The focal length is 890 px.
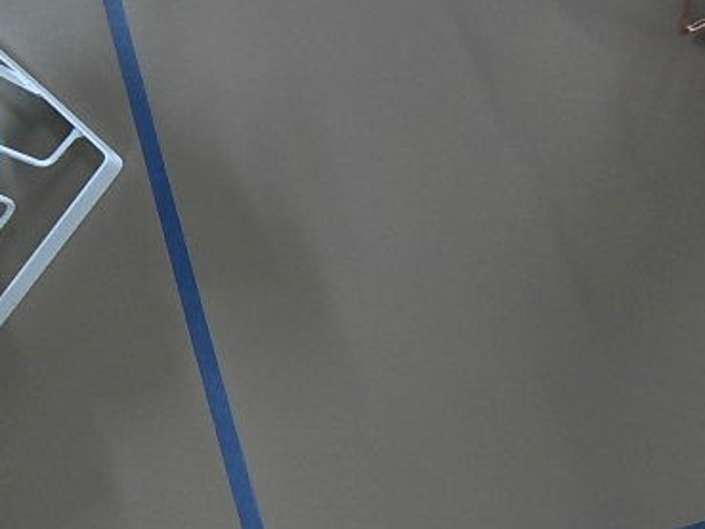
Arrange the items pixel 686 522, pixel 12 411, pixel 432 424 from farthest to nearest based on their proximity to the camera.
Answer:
pixel 12 411 > pixel 432 424 > pixel 686 522

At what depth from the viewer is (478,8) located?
0.395 meters

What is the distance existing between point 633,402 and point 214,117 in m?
0.229

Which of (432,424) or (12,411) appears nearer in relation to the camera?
(432,424)

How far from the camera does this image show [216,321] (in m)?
0.412

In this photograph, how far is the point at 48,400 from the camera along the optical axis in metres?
0.431

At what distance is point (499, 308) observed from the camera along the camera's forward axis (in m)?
0.376

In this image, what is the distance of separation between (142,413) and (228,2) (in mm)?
200

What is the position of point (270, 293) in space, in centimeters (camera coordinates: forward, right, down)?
(40.6, -3.7, 1.3)

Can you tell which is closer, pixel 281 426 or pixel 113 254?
pixel 281 426

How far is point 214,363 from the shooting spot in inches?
16.12

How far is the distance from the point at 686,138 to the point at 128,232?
0.844 feet

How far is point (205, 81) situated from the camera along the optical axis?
1.407ft

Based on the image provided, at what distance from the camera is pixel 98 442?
42.1 centimetres

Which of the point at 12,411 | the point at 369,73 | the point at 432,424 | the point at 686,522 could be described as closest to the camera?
the point at 686,522

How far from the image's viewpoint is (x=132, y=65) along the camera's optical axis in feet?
1.449

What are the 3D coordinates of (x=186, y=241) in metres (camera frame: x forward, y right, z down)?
(0.421, -0.078, -0.011)

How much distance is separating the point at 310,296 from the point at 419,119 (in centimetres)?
9.3

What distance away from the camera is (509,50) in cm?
38.8

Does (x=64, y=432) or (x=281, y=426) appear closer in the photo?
(x=281, y=426)

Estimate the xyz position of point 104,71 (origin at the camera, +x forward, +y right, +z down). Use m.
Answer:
(0.446, -0.124, -0.096)

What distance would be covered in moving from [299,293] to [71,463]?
13.6 cm

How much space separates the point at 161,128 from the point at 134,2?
2.70 inches
